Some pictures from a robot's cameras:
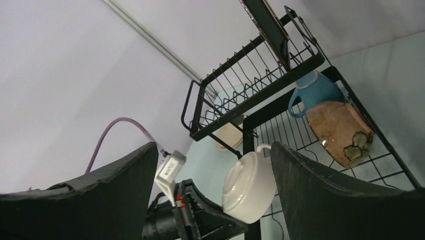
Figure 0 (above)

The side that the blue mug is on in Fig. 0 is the right.
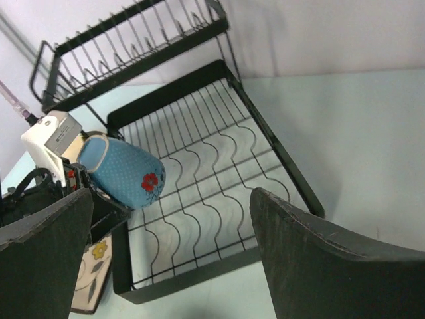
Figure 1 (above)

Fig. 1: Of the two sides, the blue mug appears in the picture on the left.
